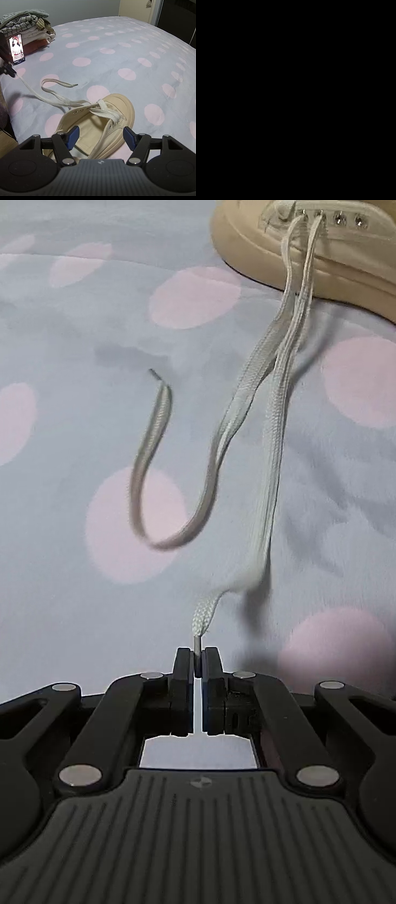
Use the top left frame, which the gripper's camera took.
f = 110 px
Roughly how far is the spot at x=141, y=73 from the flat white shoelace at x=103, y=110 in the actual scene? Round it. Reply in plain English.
Around 29 cm, point to point.
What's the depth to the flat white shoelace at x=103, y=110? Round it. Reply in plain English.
22 cm, roughly.
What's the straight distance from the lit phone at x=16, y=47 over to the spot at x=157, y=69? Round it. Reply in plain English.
approx 70 cm
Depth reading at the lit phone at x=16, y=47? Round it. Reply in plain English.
I'd say 43 cm.
